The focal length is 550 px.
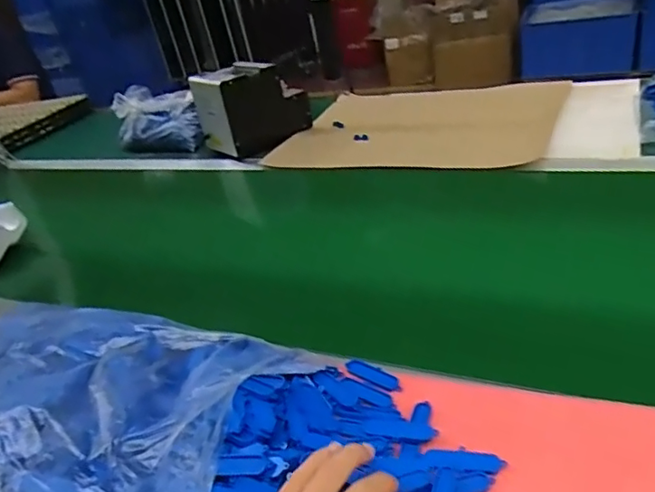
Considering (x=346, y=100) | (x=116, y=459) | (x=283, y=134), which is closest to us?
(x=116, y=459)

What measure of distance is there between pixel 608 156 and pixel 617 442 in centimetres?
51.5

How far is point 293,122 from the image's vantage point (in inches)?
42.95

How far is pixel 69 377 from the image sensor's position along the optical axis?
1.565 ft

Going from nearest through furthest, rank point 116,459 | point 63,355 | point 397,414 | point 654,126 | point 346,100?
point 116,459 → point 397,414 → point 63,355 → point 654,126 → point 346,100

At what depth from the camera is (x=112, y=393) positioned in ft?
1.51

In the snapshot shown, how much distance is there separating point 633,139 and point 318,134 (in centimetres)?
52.8

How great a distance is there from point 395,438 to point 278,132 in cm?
76.6

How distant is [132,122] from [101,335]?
78.6 centimetres

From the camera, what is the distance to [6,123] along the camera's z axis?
143.1cm

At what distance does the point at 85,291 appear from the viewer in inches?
53.95

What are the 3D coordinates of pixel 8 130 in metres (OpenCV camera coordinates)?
(-0.816, -0.295, 1.418)

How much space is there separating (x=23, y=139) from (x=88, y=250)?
0.34m

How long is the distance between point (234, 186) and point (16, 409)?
0.75m

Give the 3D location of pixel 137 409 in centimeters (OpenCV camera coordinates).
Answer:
(-15.4, 13.2, 44.9)

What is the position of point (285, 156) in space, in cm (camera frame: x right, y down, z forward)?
(-7.6, -16.3, 100.4)

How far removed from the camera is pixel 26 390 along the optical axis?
0.46m

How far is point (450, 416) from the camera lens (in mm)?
434

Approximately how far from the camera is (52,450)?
418 millimetres

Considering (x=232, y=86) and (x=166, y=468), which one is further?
(x=232, y=86)

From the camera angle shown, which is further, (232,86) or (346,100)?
(346,100)

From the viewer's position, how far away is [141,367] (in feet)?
1.62

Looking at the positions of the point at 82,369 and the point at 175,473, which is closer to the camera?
the point at 175,473
